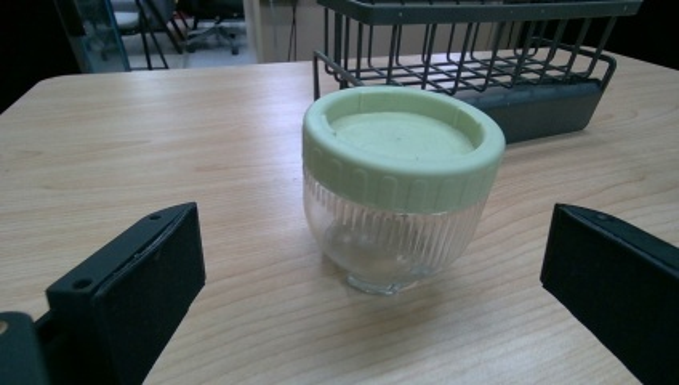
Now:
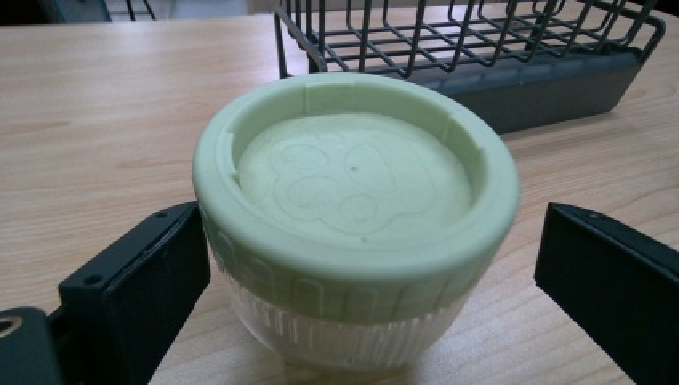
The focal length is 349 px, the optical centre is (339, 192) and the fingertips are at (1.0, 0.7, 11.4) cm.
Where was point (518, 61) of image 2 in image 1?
[504, 88]
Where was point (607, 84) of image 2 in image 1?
[577, 106]
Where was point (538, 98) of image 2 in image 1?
[522, 117]
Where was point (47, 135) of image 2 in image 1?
[133, 150]
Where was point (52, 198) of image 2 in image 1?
[149, 191]
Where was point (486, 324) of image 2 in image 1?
[491, 268]
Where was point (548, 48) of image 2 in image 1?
[527, 80]
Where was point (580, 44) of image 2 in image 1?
[551, 76]
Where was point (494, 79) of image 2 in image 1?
[486, 101]
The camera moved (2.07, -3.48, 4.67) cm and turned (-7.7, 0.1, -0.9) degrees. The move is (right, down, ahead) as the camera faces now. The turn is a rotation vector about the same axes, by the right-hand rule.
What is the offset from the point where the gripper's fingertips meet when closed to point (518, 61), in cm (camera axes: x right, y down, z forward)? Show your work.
Same point in image 1: (504, 88)
Lens distortion: small
With the camera's turn undone = (504, 88) rotated by (7.7, -0.1, 0.9) degrees = (514, 37)
Disparity in y = 37 - 61 = -24 px
Pixels from centre = 37 - 192 = -155 px
Depth = (focal length * move down - pixels from centre * move ahead) / disparity = (349 * (-3.48) - (-155) * 4.67) / (-24) = (-1214.52 - (-723.85)) / (-24) = -490.67 / (-24) = 20.4 cm
Right of the camera = (x - centre x) * depth / focal length = (518 - 339) * 20.4 / 349 = 10.5 cm
Down from the camera = (y - centre y) * depth / focal length = (61 - 192) * 20.4 / 349 = -7.7 cm
Offset = (right, down, depth) - fingertips = (10.5, -7.7, 20.4) - (1.0, 0.7, 11.4) = (9.5, -8.4, 9.0) cm
Between the fingers? no
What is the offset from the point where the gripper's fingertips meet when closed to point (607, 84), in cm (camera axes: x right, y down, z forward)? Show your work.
Same point in image 1: (577, 106)
Lens distortion: small
With the camera's turn undone = (577, 106) rotated by (7.7, -0.1, 0.9) degrees = (588, 58)
Disparity in y = 58 - 84 = -26 px
Pixels from centre = 58 - 192 = -134 px
Depth = (focal length * move down - pixels from centre * move ahead) / disparity = (349 * (-3.48) - (-134) * 4.67) / (-26) = (-1214.52 - (-625.78)) / (-26) = -588.74 / (-26) = 22.6 cm
Right of the camera: about 17.6 cm
Down from the camera: about -7.1 cm
Offset = (right, down, depth) - fingertips = (17.6, -7.1, 22.6) - (1.0, 0.7, 11.4) = (16.6, -7.8, 11.2) cm
Between the fingers? no
